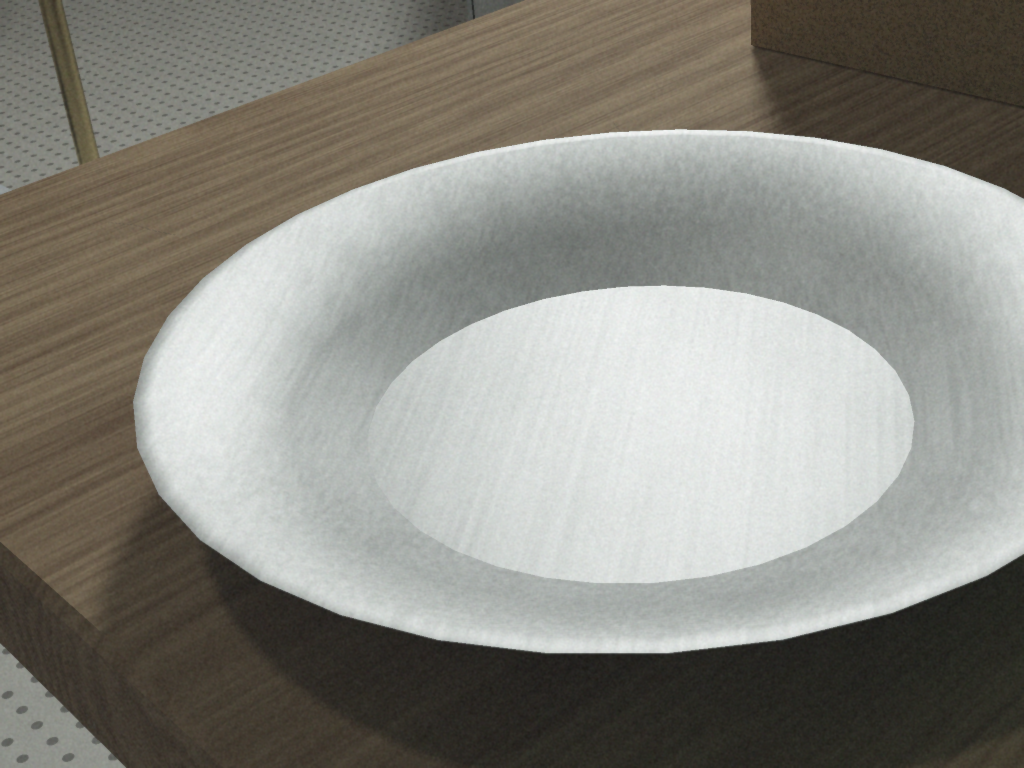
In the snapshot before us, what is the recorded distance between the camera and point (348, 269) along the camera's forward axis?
0.310 meters

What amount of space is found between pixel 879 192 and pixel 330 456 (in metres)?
0.122

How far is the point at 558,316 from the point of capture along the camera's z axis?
0.309 m

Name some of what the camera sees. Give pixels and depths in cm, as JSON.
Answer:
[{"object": "plate", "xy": [610, 393], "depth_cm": 28.3}]

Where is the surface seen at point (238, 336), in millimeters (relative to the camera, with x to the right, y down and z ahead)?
(-49, -9, 286)

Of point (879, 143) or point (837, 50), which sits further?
point (837, 50)

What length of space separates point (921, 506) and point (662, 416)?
0.052 meters

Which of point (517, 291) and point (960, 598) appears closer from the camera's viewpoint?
point (960, 598)

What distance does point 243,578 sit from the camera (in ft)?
0.828

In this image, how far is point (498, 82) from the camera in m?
0.432

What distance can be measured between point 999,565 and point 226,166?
0.817ft

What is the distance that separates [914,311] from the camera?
289 mm

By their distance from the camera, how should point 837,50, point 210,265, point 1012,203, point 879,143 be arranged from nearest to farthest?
1. point 1012,203
2. point 210,265
3. point 879,143
4. point 837,50

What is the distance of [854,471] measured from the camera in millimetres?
256

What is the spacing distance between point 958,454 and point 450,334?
0.102 meters

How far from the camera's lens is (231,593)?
249mm

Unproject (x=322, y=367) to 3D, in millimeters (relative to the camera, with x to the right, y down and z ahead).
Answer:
(-35, -3, 289)

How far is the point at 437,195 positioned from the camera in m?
0.326
